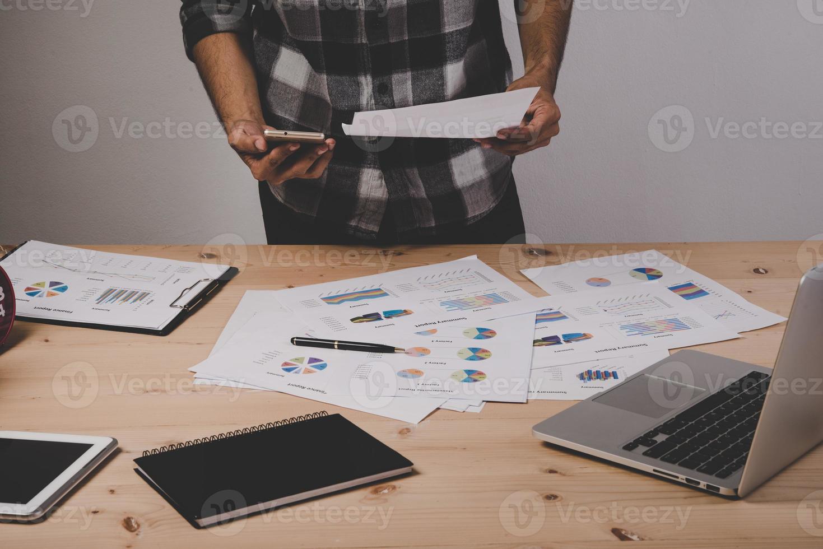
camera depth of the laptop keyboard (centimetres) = 106.8
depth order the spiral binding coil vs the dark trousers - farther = dark trousers
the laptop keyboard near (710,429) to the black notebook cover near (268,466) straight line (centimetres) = 41.1
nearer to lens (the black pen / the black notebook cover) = black notebook cover
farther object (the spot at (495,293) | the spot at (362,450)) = spot at (495,293)
